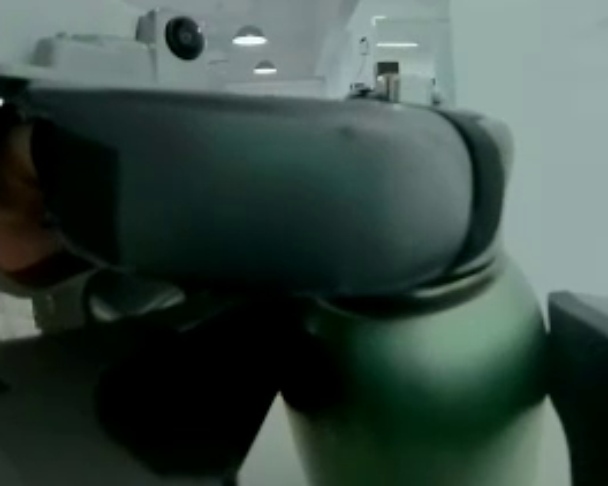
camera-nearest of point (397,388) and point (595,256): point (397,388)
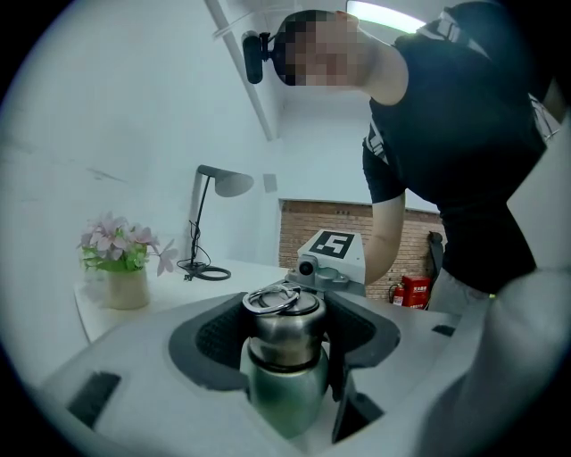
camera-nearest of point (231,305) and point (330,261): point (231,305)
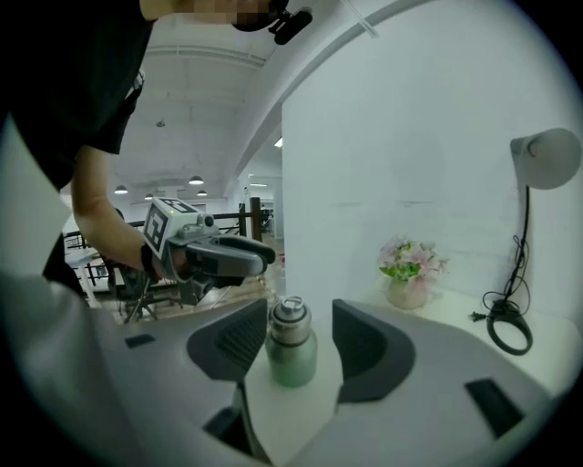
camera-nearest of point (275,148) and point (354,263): point (354,263)
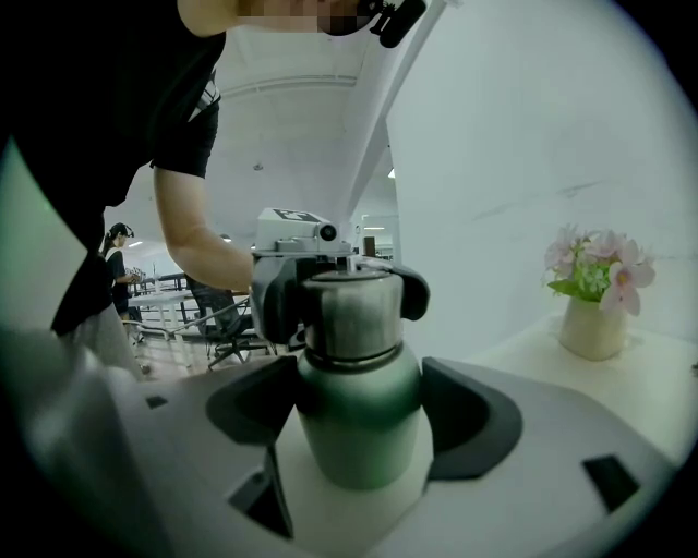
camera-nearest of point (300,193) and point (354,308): point (354,308)
